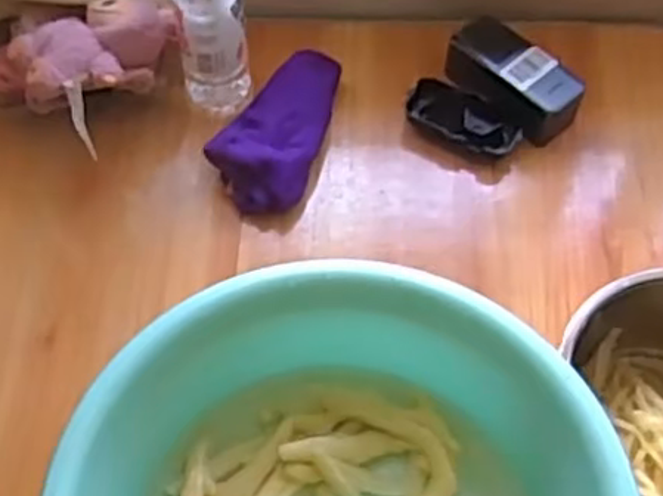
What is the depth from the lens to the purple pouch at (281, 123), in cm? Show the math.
Opposite edges: (341, 72), (227, 193)
Physical size across the view ≈ 15.8 cm
Apparent size = √((341 − 227)² + (193 − 72)²) = 166 px
Focal length ≈ 900 px
Depth = focal length × physical size ÷ apparent size = 900 × 15.8 ÷ 166 = 85.7 cm
